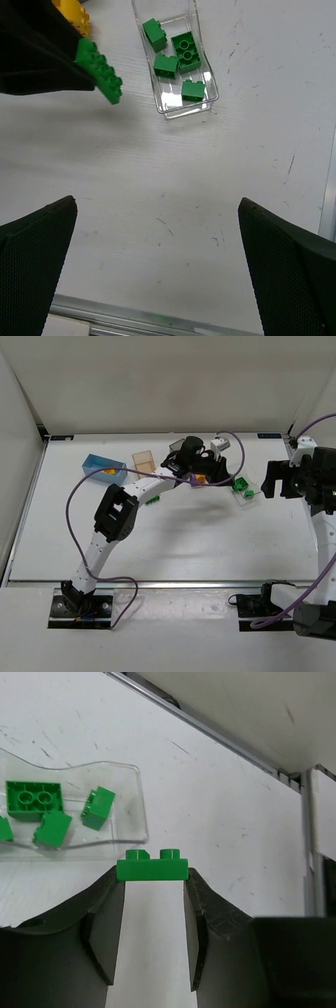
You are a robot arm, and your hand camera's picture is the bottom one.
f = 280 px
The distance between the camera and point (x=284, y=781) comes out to 53.0 cm.
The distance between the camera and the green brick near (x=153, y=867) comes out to 12.2 cm.
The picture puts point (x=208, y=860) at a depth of 35.6 cm.
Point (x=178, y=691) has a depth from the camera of 48.8 cm.
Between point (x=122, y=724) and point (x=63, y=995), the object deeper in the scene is point (x=122, y=724).
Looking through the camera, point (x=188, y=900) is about 11.8 cm away.
